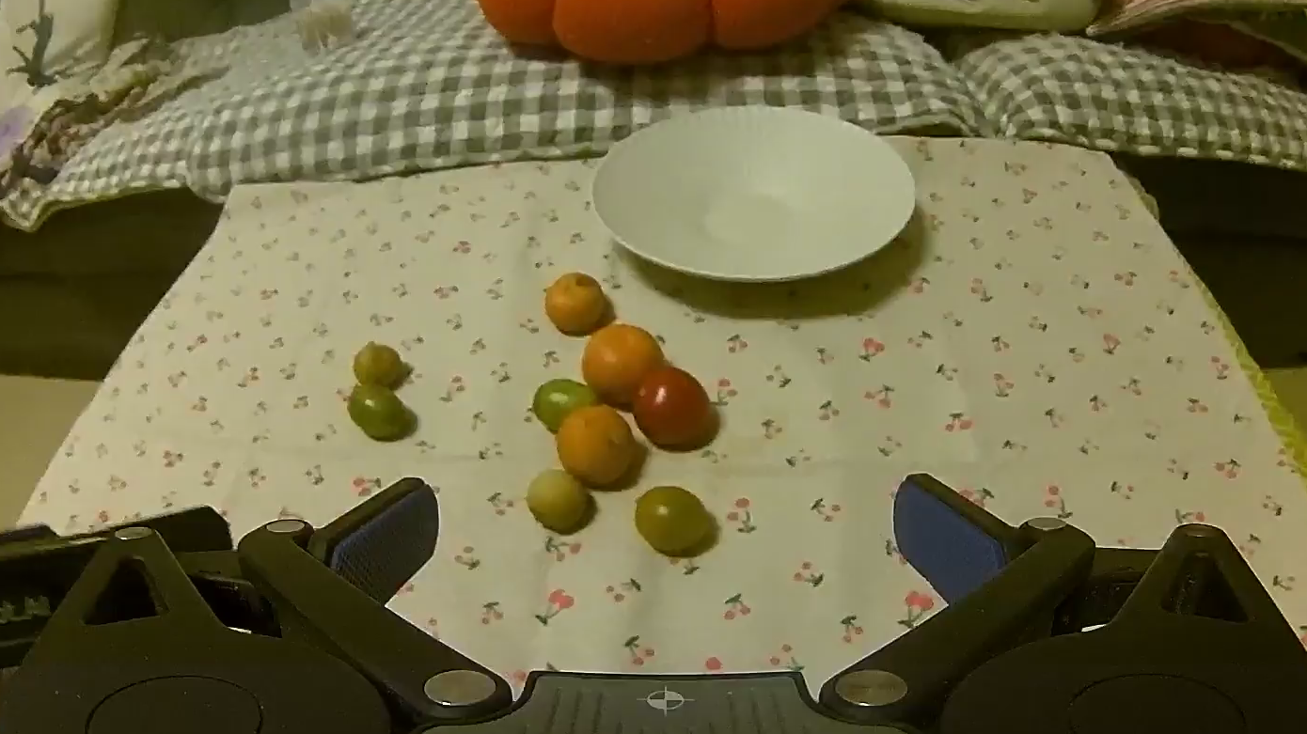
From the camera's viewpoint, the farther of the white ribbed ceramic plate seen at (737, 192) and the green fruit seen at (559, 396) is the white ribbed ceramic plate.
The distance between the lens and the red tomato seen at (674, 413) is 0.311 meters.
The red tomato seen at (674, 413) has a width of 0.041 meters.
